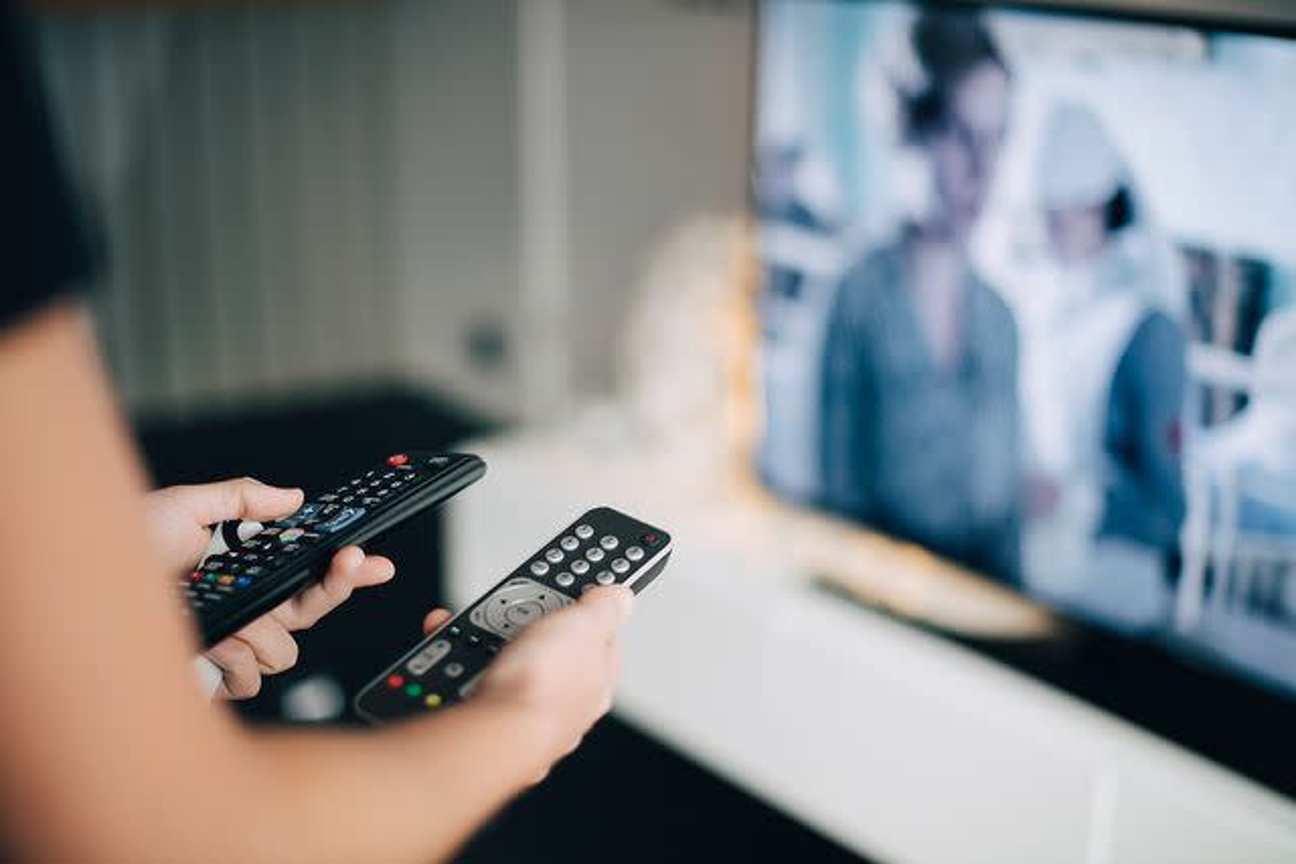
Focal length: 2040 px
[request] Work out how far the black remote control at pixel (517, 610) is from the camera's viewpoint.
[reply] 88.0 centimetres
